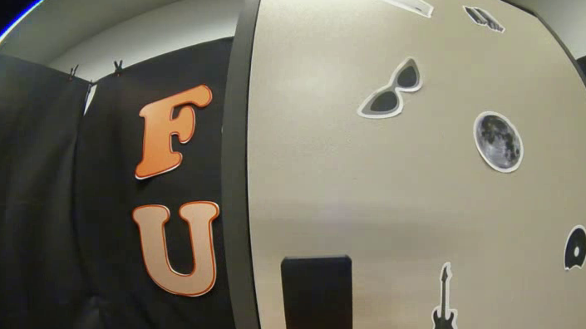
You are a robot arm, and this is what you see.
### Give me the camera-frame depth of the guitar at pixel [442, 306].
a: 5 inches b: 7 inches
a

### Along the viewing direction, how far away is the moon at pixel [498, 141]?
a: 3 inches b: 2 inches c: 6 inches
c

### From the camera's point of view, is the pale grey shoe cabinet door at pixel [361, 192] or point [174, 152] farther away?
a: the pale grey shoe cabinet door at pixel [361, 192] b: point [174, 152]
b

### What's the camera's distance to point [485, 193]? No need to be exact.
5 inches.

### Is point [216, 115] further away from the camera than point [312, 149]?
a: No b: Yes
b

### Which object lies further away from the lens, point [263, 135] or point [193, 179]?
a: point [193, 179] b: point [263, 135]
a

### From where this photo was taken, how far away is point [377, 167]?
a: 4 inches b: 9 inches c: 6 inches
c

